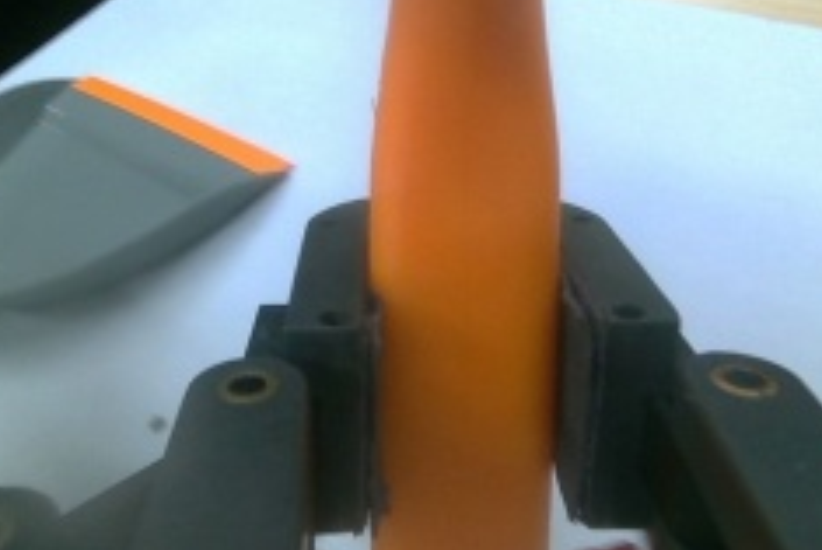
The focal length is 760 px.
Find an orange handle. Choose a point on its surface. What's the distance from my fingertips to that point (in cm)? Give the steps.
Where the fingertips would meet: at (440, 260), depth ≈ 11.2 cm
Orange handle: at (466, 201), depth ≈ 8.0 cm
Forward = object depth - fingertip depth = 8.0 - 11.2 = -3.2 cm
Right of the fingertips ≈ 0.0 cm
Down from the fingertips ≈ -0.8 cm
Total distance = sqrt(forward^2 + right^2 + down^2) = sqrt((-3.2)^2 + 0.0^2 + (-0.8)^2) = 3.3 cm
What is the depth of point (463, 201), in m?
0.08
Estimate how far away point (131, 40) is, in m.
0.47
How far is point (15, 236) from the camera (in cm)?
36.2
